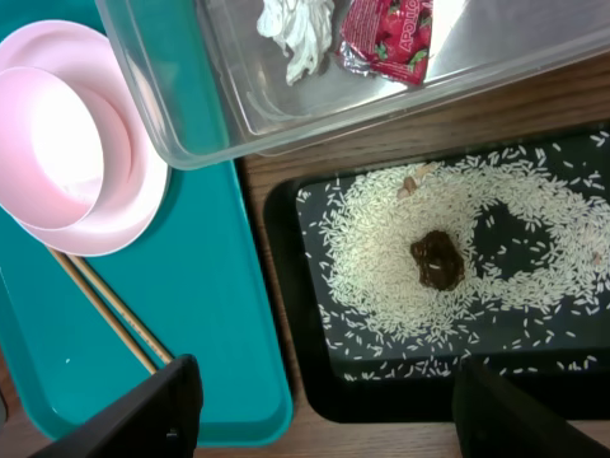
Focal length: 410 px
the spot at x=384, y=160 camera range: 28.5 cm
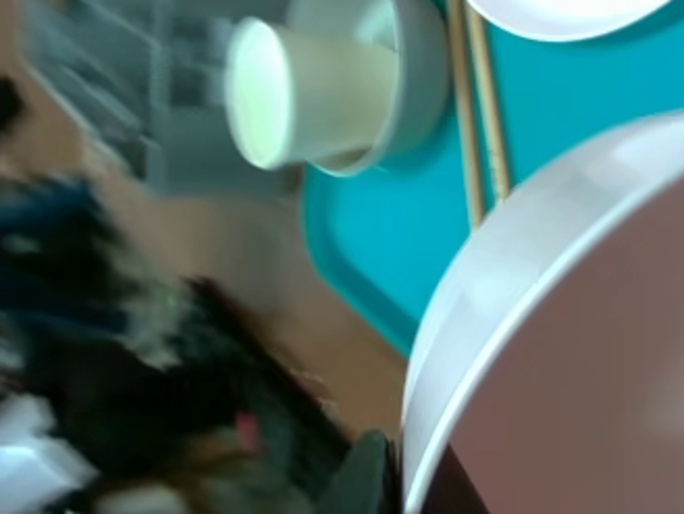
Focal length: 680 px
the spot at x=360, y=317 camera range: 47.3 cm
